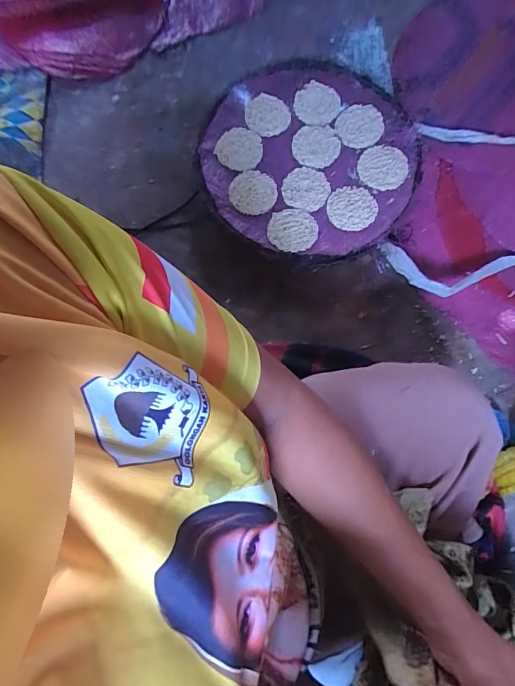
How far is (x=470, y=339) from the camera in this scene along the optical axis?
0.640 meters

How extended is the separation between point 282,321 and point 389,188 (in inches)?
10.92

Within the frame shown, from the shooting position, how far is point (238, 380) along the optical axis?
1.017ft

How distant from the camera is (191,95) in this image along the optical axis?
0.777 metres

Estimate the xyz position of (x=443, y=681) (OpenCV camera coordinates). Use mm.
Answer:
(147, 266, 325)

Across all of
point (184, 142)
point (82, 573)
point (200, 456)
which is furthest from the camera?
point (184, 142)

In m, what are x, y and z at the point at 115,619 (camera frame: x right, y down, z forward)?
(-0.071, 0.139, 0.208)

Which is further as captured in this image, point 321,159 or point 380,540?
point 321,159

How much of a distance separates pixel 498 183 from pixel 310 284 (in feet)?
1.184

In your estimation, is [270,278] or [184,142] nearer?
[270,278]

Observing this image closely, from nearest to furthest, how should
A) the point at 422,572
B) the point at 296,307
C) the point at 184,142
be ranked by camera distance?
the point at 422,572 → the point at 296,307 → the point at 184,142

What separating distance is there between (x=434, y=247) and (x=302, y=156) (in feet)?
0.881

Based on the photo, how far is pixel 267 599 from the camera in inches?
10.98

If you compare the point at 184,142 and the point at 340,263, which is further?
the point at 184,142

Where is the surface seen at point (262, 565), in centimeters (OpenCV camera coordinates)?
(0.4, 15.2, 28.2)

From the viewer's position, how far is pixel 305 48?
822 millimetres

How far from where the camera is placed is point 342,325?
0.652 m

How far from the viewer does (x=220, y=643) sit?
22.6 cm

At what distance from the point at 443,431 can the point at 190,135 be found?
25.63 inches

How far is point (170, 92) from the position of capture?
0.768 meters

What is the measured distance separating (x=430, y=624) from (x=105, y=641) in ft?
0.802

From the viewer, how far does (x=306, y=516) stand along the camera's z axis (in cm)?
41.8

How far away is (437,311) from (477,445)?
0.301m
